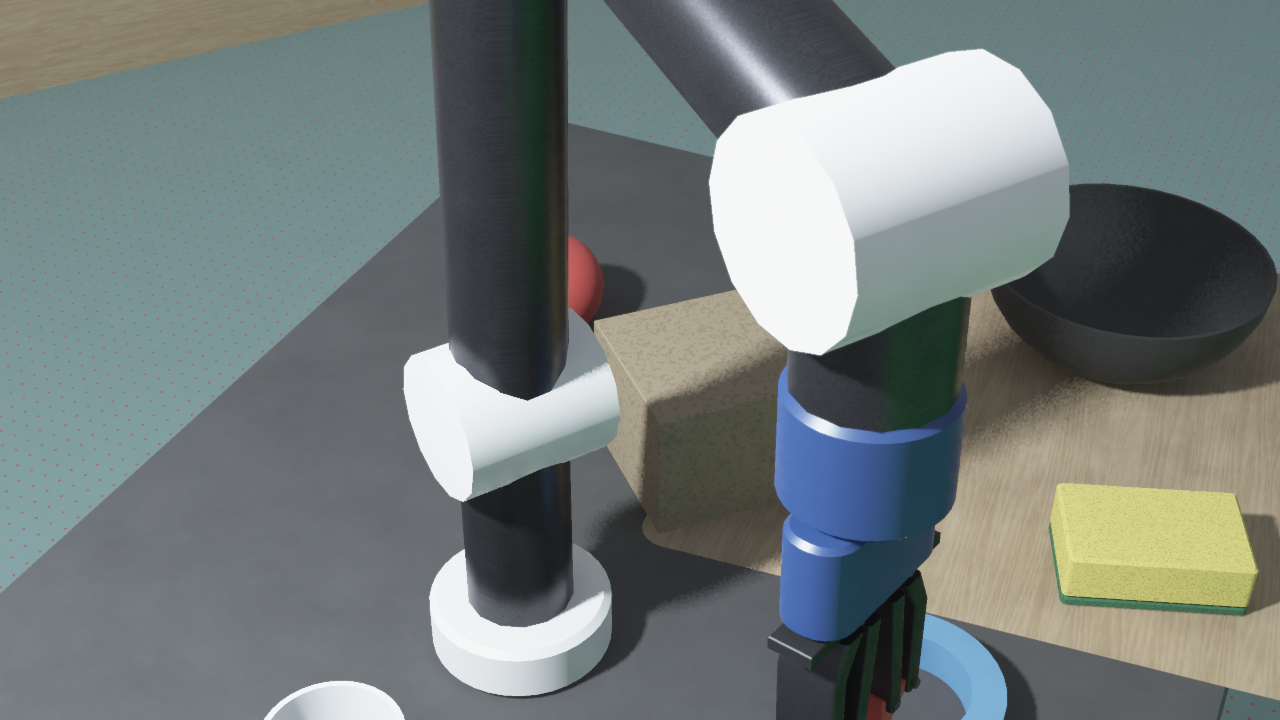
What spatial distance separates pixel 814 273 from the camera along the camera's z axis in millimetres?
514

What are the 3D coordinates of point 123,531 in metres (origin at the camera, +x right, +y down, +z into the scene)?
(-0.315, 0.105, 1.040)

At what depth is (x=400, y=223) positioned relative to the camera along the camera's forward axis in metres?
2.939

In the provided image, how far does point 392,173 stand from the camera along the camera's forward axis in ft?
10.091

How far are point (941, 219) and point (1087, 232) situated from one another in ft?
2.551

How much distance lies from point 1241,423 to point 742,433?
0.355 metres

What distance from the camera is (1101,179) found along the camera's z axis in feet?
10.073

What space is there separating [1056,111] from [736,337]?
2.385 m

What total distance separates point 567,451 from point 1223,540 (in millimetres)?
397

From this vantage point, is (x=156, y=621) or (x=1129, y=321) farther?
(x=1129, y=321)

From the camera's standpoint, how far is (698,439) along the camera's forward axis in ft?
3.301

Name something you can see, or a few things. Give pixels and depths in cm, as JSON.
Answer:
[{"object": "bowl", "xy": [1141, 287], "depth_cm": 123.5}]

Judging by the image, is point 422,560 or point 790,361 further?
point 422,560

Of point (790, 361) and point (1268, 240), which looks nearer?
point (790, 361)

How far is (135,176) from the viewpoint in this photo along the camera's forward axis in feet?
10.049

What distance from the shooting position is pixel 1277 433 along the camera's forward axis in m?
1.121

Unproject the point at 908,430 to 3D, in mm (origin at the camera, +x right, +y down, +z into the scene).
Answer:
(88, 23, 558)

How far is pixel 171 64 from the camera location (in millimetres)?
3418
